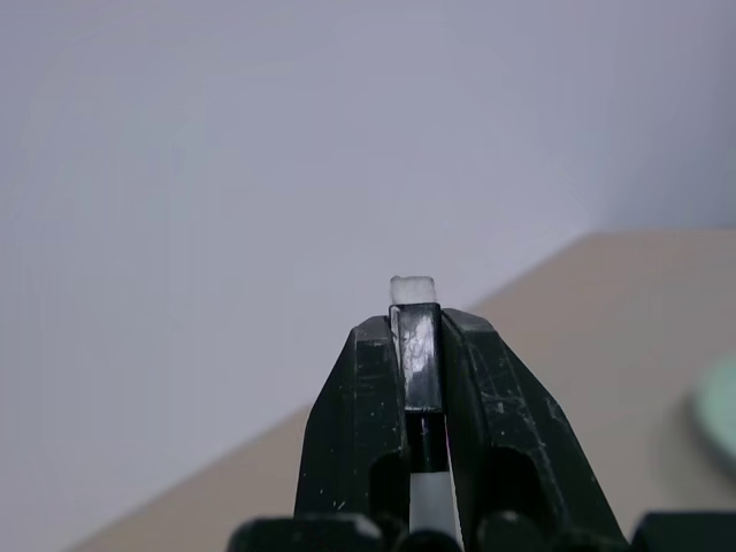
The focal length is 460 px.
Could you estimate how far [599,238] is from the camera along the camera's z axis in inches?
30.70

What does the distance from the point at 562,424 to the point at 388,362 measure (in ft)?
0.090

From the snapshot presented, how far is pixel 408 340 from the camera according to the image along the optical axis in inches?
3.58

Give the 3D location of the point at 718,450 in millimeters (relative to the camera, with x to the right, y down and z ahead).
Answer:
(239, 117, 306)

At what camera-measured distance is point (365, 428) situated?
63 millimetres

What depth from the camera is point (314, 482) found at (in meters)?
0.060

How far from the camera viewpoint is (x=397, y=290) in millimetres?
100

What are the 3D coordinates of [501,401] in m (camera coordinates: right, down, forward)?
(0.019, 0.018, 0.066)

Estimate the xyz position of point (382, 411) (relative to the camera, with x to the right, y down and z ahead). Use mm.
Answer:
(2, 19, 65)

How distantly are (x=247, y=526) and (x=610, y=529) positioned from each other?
4.4 centimetres

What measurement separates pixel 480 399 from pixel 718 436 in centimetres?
32.8

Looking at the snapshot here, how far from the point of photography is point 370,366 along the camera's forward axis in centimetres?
7.3

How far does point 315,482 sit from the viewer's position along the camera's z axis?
0.196ft

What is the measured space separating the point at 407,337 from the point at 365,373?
2.2 cm

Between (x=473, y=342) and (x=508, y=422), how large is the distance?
0.018 m

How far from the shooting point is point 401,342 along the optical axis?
0.091 metres

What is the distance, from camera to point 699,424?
33.1 centimetres

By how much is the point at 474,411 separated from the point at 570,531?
0.019 metres
